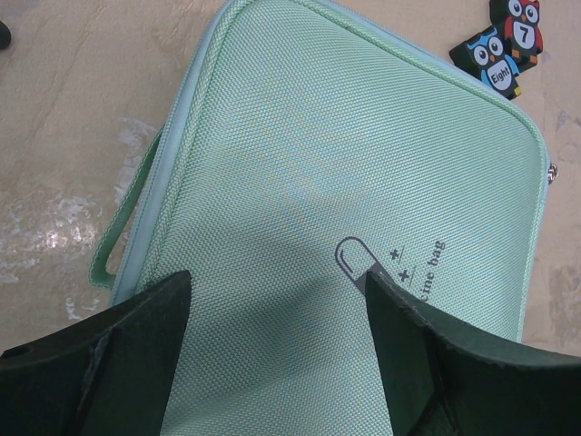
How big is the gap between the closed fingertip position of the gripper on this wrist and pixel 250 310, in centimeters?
1.8

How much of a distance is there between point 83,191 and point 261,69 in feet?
0.437

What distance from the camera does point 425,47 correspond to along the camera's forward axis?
31.5cm

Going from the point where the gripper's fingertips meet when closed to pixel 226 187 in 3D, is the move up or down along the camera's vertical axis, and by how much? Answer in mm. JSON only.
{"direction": "up", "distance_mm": 39}

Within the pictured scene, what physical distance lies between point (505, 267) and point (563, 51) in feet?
1.091

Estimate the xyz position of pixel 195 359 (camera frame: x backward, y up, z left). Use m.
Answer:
(-0.142, -0.056, 0.041)

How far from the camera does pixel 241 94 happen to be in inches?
6.15

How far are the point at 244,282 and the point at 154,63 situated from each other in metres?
0.168

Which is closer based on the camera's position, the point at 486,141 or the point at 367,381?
the point at 367,381

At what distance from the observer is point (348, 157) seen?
17.2 cm

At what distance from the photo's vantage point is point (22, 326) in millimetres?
196

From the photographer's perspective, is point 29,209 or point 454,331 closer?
point 454,331

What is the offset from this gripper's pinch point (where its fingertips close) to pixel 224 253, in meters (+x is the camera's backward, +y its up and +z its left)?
(-0.001, 0.011, 0.022)

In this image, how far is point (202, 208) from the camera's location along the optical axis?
0.480ft

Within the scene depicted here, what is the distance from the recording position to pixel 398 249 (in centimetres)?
17.6

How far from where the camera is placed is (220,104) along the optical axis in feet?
0.499

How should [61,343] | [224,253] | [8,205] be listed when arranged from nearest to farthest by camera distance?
1. [61,343]
2. [224,253]
3. [8,205]

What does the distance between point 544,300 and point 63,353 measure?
412 millimetres

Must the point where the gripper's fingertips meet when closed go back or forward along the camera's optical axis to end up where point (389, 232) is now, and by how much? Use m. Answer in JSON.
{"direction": "forward", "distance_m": 0.027}

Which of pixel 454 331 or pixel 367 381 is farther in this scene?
pixel 367 381

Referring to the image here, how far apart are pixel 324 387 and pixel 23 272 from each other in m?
0.177

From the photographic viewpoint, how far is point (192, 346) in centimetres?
14.2

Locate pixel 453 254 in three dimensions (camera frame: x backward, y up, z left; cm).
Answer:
(-18.7, -1.8, -8.4)

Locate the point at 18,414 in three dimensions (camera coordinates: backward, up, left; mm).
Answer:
(-56, -31, 44)

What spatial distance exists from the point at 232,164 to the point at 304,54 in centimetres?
6.6

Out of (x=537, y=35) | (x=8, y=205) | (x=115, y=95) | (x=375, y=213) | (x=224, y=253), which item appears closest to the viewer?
(x=224, y=253)

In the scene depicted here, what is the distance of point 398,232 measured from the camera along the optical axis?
0.580 feet
